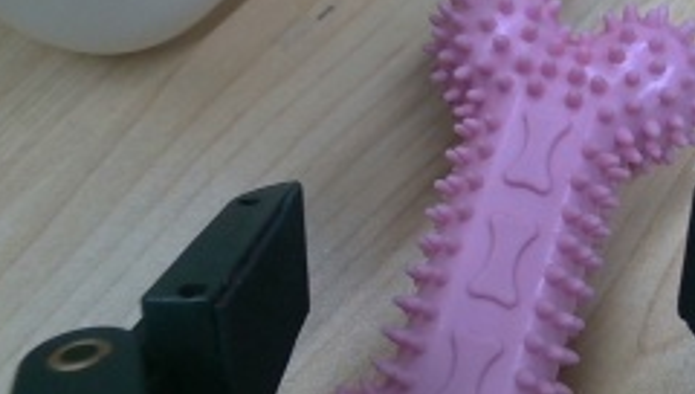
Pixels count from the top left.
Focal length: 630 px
Of the two, the pink bone toy at (516, 279) and the point at (204, 85), the farther is the point at (204, 85).
The distance from the camera to the point at (24, 270) comes out to 157 mm.
The picture puts the point at (418, 44) at a depth of 152 mm.
The real-world distance between the pink bone toy at (516, 279) and the point at (418, 44) is approximately 71 mm.
Of the point at (667, 4) and the point at (473, 39), the one in front from the camera's view is the point at (473, 39).
In the real scene, the point at (667, 4) and the point at (24, 270) are separated by 164 mm, point to point.
From the viewpoint of this photo, the point at (667, 210) is 127 mm away.
The picture puts the point at (589, 62) at a depth of 113 mm.
